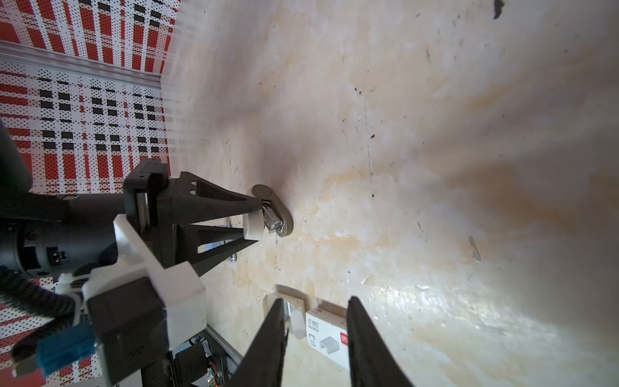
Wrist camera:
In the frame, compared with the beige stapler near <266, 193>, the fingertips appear lower.
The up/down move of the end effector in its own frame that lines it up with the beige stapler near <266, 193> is 2.8 cm down.
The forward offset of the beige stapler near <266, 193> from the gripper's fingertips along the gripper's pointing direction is 15.6 cm.
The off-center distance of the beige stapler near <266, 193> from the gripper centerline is 5.0 cm left.
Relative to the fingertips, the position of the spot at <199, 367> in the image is lower.
